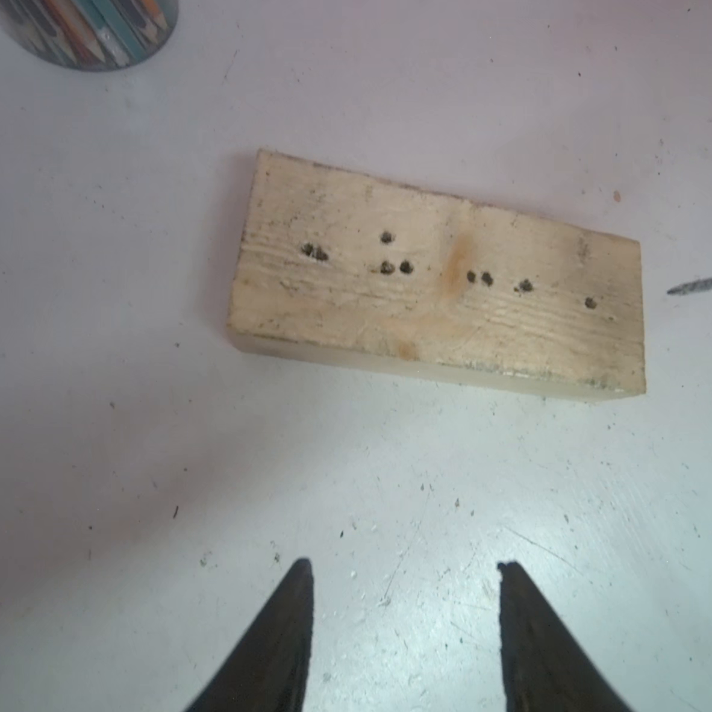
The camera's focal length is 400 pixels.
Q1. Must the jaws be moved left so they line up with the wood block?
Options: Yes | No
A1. No

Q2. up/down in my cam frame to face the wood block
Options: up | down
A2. up

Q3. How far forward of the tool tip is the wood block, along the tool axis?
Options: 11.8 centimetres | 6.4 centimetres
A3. 11.8 centimetres

